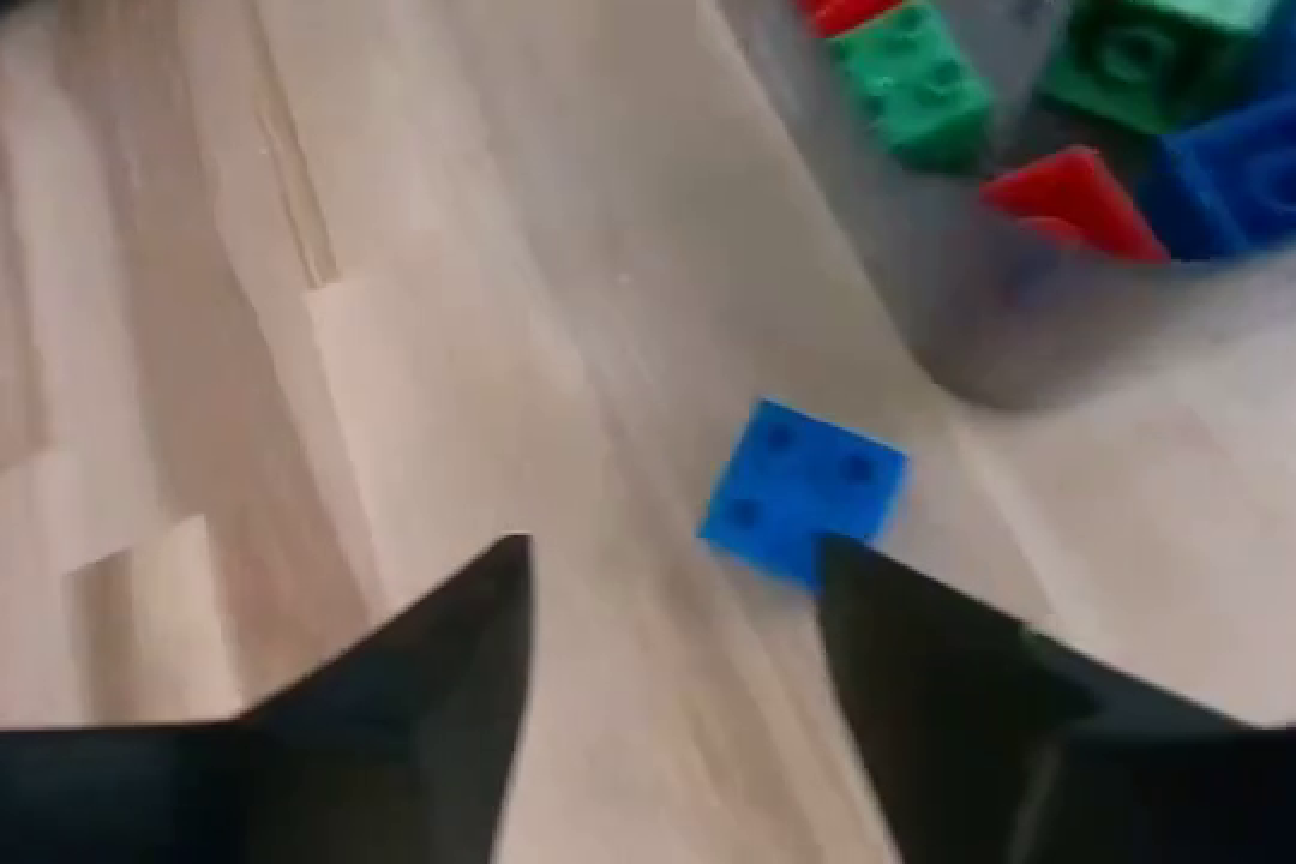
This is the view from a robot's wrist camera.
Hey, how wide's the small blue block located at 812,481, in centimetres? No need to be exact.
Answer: 3 cm
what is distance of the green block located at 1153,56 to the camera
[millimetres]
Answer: 162 mm
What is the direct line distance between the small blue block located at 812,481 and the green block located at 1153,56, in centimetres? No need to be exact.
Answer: 11 cm
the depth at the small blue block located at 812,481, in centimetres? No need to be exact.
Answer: 16 cm
